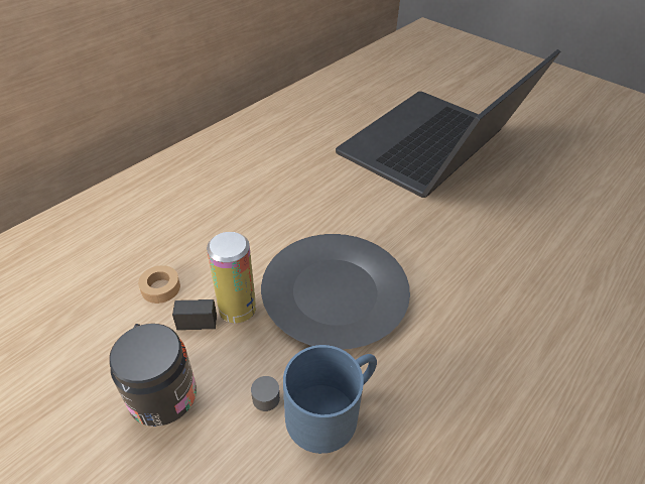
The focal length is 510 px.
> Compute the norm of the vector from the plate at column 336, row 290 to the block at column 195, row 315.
20.6 centimetres
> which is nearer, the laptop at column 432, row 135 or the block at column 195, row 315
the block
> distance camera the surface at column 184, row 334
70.3 centimetres
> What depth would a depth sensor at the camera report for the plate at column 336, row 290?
75.9 centimetres
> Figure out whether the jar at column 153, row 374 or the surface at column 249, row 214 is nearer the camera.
the jar at column 153, row 374
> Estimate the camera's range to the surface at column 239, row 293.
67.1 centimetres
